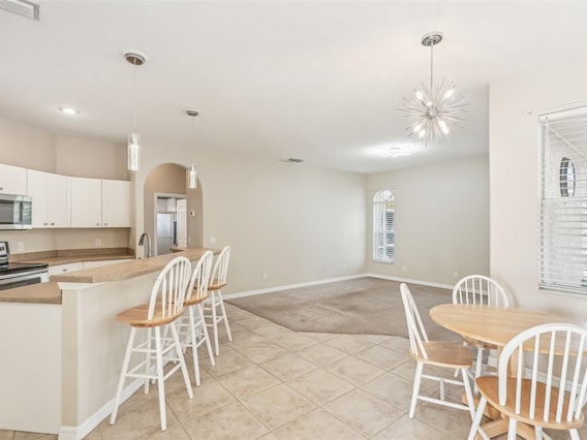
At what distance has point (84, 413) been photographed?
1.99m

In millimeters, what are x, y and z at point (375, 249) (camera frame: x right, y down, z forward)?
(2216, 795, 8206)

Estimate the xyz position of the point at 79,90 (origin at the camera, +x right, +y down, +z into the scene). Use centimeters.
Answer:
(-217, -131, 300)

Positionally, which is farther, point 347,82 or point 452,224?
point 452,224

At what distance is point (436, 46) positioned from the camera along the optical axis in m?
2.37

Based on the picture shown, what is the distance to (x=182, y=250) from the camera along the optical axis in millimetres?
4185

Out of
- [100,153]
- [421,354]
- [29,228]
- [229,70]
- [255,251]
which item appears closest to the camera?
[421,354]

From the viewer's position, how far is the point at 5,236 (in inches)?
147

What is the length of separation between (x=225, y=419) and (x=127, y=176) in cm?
423

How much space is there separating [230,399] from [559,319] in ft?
8.48

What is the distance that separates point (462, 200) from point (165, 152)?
591 cm

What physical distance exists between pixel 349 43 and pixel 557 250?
2519 mm

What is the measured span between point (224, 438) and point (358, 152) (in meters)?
4.97

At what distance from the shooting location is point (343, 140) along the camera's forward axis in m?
5.03

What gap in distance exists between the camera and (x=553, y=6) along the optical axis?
6.42 feet

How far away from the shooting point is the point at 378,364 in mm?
3099

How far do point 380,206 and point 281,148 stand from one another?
3.82 m

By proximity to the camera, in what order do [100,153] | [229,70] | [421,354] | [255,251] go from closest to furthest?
[421,354], [229,70], [100,153], [255,251]

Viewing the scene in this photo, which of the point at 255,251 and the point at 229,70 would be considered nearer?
the point at 229,70

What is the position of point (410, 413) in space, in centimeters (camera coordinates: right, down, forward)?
(86, 142, 223)

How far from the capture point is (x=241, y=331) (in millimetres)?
3992

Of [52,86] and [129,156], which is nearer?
[129,156]

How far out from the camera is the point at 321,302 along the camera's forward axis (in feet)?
18.1
